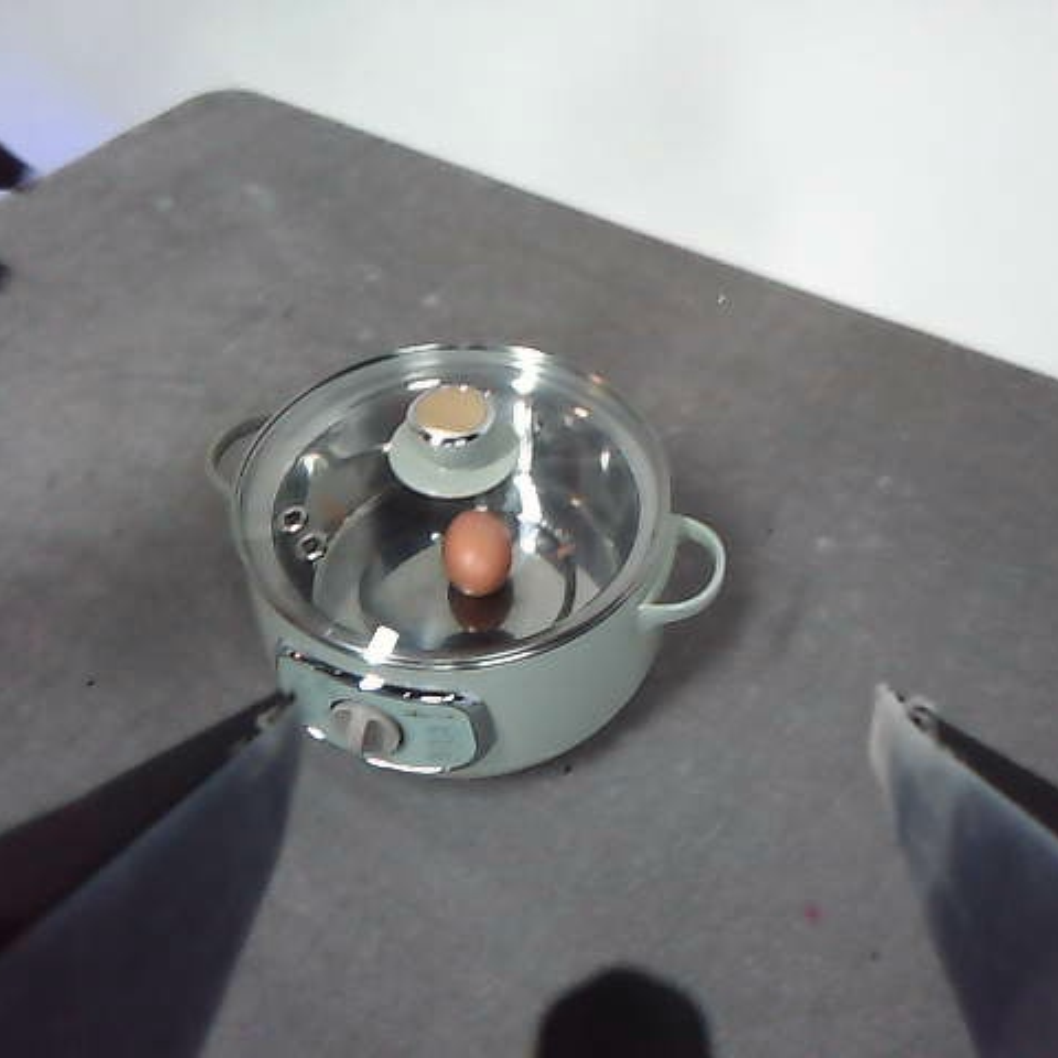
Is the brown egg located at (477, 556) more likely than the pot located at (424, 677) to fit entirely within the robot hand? Yes
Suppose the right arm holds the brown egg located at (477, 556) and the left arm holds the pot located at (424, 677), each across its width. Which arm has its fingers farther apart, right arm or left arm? Left arm
